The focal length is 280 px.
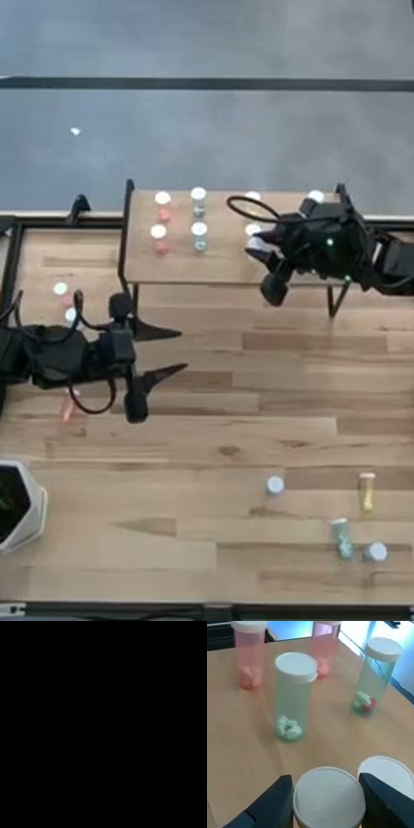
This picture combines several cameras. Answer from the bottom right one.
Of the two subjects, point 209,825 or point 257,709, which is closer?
point 257,709

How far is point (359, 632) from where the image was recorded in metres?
2.708

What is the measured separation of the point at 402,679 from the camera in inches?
86.09

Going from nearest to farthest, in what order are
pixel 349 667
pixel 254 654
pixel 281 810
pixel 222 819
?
pixel 281 810
pixel 222 819
pixel 254 654
pixel 349 667

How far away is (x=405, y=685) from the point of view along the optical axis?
213.2 centimetres

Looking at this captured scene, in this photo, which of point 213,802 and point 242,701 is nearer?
point 213,802

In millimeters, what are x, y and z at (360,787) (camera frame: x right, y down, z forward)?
(17, 22, 96)

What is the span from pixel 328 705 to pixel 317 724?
0.089 ft

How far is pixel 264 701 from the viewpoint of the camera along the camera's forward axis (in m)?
0.240

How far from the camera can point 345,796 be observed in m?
0.091

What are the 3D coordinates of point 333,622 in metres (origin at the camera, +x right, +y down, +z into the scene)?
(0.020, -0.087, 0.241)

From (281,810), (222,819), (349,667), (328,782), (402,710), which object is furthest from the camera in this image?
(349,667)

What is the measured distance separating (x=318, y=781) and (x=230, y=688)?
176 mm

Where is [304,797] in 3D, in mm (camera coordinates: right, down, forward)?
(-2, 24, 91)

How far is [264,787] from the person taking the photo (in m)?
0.178

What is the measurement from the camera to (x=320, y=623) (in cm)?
24.3

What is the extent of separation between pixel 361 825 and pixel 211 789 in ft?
0.367

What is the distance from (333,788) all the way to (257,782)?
9.8 centimetres

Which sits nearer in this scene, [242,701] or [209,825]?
[242,701]

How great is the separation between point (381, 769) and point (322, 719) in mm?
71

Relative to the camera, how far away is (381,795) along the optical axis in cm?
8.4

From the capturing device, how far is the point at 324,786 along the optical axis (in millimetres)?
94
